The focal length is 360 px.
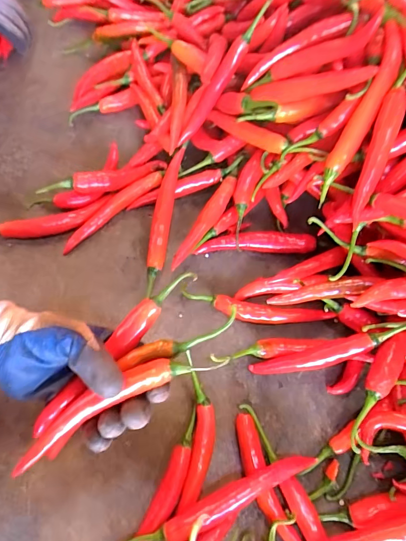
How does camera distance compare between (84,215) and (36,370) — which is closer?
(36,370)

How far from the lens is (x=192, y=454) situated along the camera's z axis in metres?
0.315

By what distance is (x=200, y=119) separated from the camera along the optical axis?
1.356 ft

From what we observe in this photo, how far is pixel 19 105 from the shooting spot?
0.494m

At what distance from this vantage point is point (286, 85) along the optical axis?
36.7 centimetres

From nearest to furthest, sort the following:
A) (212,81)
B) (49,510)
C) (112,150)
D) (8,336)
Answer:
1. (8,336)
2. (49,510)
3. (212,81)
4. (112,150)

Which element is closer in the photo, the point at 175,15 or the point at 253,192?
the point at 253,192

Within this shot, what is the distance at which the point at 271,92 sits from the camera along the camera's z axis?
1.230 ft

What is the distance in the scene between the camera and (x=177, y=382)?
35.2 cm

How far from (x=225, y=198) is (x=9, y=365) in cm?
26.7

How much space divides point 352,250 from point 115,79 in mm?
372

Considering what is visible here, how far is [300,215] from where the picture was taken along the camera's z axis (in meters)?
0.416

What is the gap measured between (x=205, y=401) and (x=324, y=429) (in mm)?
116

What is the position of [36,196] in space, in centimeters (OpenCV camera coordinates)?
(-19.6, -8.8, 42.6)

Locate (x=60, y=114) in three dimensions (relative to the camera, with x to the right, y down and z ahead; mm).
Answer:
(-187, -205, 477)

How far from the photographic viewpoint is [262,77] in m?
0.376

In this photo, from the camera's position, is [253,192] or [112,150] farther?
[112,150]

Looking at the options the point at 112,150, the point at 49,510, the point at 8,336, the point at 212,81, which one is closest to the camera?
the point at 8,336

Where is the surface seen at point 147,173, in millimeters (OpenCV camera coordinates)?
(-67, -115, 434)

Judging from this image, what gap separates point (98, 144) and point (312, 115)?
265 mm

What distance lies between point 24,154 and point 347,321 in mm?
426

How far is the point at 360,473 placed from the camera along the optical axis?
0.323 metres

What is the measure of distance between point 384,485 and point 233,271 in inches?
9.50
